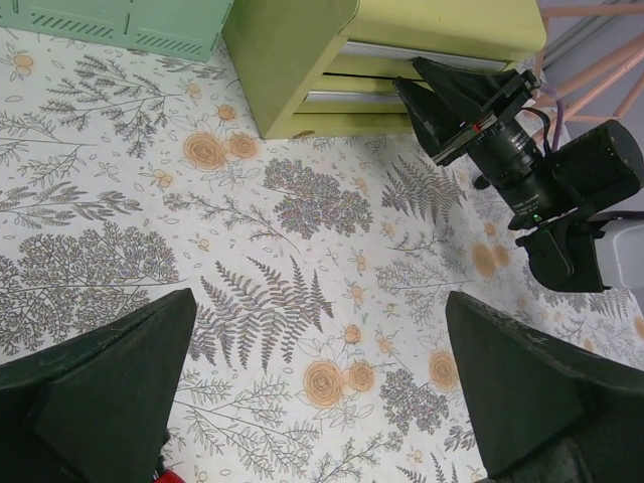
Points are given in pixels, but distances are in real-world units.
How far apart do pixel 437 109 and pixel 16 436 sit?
43.8 cm

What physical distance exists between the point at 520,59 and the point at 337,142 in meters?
0.215

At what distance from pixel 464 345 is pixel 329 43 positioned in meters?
0.286

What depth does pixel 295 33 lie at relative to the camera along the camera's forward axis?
0.372 metres

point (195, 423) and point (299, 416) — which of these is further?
point (299, 416)

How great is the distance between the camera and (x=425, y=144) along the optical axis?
0.443 m

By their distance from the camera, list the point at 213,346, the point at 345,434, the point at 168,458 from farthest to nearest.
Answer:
the point at 345,434
the point at 213,346
the point at 168,458

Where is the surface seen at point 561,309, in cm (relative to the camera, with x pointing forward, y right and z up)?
(60.3, 33.8, -9.6)

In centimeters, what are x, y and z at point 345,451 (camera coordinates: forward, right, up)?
(36.4, 2.0, -17.8)

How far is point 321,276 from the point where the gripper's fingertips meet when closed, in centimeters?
27.0

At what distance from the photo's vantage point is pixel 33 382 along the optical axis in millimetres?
70

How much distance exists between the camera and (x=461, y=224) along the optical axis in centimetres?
55.9

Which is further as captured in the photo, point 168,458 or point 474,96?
point 474,96

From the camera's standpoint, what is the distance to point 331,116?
0.468 meters

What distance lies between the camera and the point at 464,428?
0.436m

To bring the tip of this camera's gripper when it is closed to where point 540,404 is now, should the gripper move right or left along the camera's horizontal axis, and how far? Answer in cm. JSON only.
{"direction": "right", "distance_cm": 4.4}

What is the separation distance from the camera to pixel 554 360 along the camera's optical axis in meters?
0.084

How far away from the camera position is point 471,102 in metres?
0.395

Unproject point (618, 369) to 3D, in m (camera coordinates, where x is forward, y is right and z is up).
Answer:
(0.081, 0.057, -0.025)

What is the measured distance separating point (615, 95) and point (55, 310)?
3.072 feet

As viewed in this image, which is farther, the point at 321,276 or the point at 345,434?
the point at 321,276

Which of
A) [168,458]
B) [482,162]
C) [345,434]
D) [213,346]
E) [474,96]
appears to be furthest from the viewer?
[482,162]

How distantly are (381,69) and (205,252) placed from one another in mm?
236

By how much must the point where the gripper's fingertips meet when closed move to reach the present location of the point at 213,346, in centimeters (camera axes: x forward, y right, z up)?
(19.4, -8.5, -6.3)

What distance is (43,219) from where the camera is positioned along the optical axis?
12.42 inches

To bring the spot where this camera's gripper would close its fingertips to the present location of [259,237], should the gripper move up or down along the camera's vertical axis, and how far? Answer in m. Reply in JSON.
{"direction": "up", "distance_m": 0.024}

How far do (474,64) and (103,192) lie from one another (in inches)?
14.77
